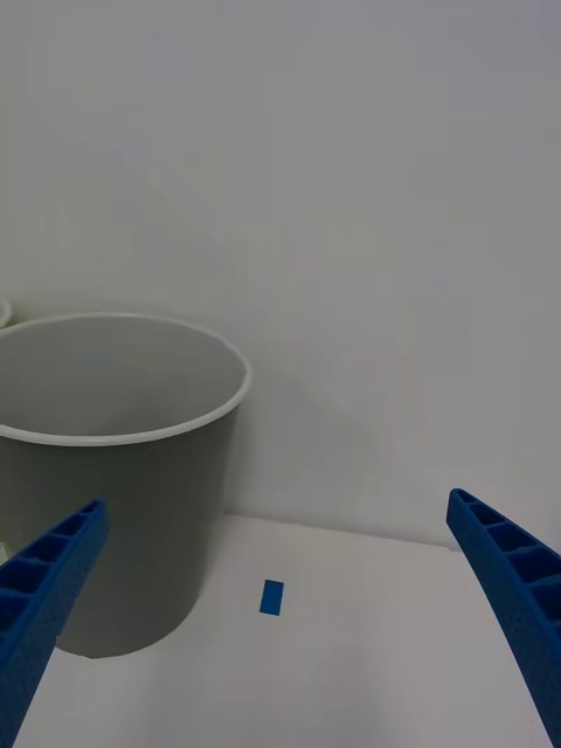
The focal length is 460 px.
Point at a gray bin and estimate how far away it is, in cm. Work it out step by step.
Location: (70, 390)
Endpoints: (125, 314), (125, 652)
Size in pixels = 652 - 314 = 338 px
Physical size ~ 28.6 cm
Distance from the camera = focal length * physical size / size in pixels = 460 * 28.6 / 338 = 38.9 cm
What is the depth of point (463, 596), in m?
0.47
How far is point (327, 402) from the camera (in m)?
0.47
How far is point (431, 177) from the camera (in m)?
0.36
